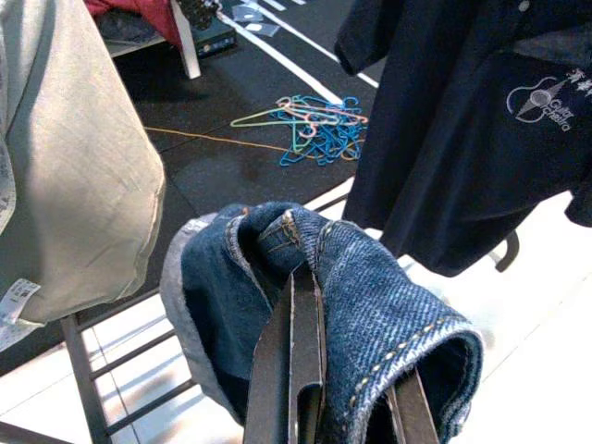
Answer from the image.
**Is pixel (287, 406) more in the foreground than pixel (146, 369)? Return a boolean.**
True

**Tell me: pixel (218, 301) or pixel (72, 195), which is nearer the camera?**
Pixel (218, 301).

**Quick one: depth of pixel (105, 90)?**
About 28.8 centimetres.

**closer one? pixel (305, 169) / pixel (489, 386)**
Pixel (489, 386).

